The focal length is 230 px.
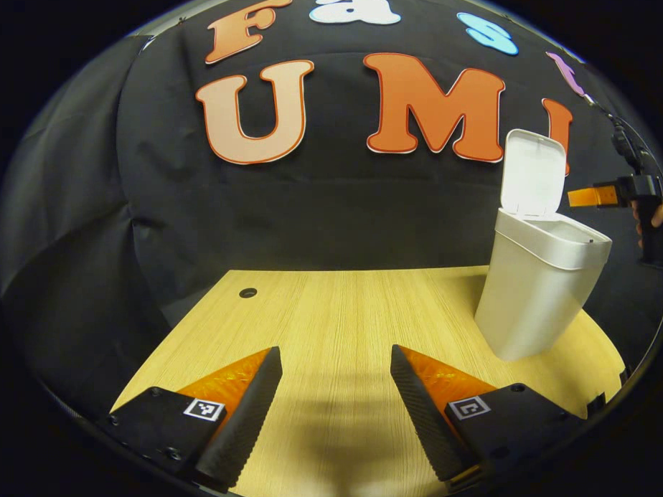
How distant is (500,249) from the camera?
1.160 ft

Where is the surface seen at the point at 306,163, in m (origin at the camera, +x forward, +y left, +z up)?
(0.506, 0.060, 0.229)

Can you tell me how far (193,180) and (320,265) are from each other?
18.19 inches

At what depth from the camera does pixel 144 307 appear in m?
0.495

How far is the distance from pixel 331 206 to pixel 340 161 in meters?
0.127

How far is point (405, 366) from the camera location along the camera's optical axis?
0.368 ft

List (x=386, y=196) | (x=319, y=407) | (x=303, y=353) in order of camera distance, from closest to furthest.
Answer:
(x=319, y=407)
(x=303, y=353)
(x=386, y=196)

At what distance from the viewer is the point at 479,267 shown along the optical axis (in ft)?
2.092

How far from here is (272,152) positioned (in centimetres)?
48.7

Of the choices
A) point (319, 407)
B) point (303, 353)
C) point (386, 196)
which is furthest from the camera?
point (386, 196)

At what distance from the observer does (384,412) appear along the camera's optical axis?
0.261 m

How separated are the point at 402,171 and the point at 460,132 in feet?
0.646

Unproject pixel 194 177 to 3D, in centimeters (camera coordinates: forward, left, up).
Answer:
(52.6, 37.9, 22.4)

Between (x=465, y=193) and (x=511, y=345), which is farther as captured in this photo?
(x=465, y=193)

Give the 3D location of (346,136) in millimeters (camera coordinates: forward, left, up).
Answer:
(466, -34, 290)

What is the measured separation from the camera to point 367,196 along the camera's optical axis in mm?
542

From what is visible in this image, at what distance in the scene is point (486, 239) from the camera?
0.579m

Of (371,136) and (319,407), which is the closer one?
(319,407)

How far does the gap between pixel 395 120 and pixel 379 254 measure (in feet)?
1.315

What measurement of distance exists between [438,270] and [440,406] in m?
0.652

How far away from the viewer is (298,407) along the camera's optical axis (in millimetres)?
281

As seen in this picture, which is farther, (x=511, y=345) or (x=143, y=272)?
(x=143, y=272)
